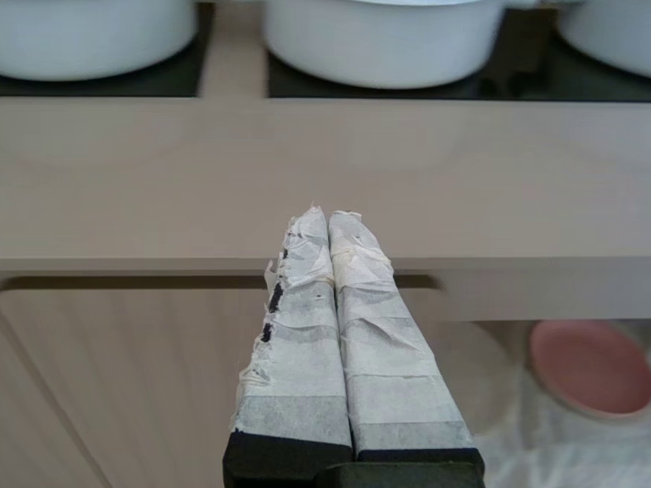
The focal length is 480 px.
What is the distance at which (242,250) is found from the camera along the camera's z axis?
1.303 ft

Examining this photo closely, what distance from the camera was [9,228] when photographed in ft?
1.282

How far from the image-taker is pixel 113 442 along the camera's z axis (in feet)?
1.903

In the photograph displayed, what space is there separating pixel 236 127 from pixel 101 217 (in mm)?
185

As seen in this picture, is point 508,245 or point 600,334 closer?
point 508,245

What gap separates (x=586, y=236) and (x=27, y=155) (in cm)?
53.8

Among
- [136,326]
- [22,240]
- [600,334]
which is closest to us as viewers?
[22,240]

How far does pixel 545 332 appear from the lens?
868 mm

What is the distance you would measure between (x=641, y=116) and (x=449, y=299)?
14.82 inches

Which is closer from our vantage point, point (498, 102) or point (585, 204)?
point (585, 204)

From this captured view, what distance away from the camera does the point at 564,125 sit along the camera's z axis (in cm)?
58.3

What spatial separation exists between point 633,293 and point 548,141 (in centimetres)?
18.6

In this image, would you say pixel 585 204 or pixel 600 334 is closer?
pixel 585 204

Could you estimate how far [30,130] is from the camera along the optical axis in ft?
1.629

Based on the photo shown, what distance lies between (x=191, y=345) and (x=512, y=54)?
0.600 meters

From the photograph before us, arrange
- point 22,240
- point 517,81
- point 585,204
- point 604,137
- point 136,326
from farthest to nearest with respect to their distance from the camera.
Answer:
point 517,81 > point 604,137 > point 585,204 > point 136,326 > point 22,240

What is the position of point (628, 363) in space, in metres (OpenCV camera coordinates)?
(0.509, 0.202, 0.846)

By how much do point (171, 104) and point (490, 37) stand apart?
41.2 cm

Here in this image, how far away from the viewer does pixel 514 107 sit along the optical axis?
603 mm

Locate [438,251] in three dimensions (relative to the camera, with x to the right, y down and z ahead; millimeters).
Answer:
(94, 6, 414)

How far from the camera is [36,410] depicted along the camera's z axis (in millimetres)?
513

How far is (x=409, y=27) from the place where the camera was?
1.808 feet

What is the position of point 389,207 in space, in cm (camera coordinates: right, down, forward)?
(5.8, -3.3, 45.1)
